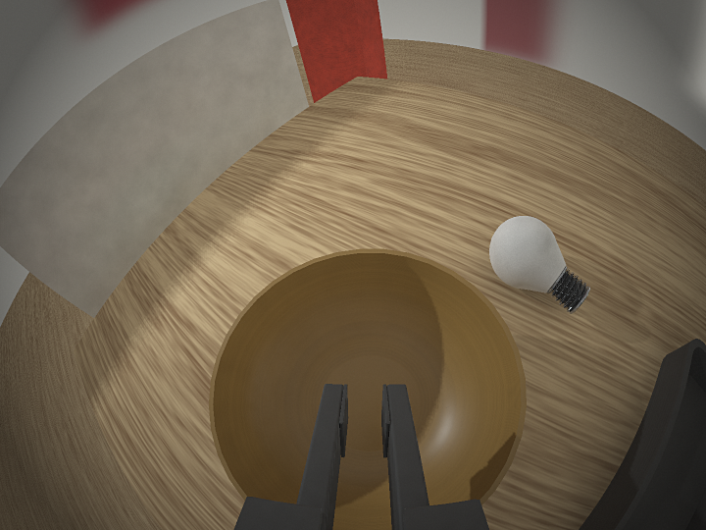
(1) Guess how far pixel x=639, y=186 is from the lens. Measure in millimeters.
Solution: Looks like 233 mm.
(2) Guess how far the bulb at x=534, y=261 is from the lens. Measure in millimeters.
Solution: Looks like 161 mm.
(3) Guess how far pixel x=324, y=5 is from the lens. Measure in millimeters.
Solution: Looks like 1210 mm.
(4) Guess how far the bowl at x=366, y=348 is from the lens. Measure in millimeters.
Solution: Looks like 191 mm.
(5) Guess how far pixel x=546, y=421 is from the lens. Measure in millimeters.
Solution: Looks like 141 mm.
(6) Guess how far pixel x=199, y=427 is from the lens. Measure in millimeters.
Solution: Looks like 176 mm.
